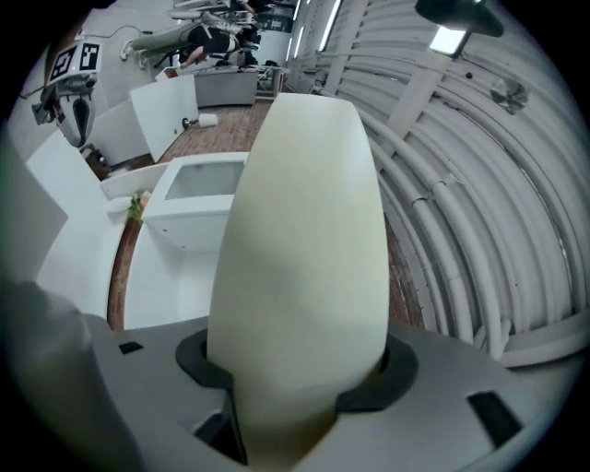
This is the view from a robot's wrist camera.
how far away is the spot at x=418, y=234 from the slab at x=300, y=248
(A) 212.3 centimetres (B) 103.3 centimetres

B

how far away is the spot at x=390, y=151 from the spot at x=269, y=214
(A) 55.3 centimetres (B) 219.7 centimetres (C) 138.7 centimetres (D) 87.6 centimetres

C

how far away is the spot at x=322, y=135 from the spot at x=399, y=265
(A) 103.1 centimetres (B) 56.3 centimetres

A

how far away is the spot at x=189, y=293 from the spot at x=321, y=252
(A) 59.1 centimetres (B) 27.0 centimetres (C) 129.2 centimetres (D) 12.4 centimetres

A

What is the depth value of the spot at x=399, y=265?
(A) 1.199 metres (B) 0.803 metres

B

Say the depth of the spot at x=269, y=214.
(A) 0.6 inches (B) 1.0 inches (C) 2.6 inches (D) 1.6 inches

C

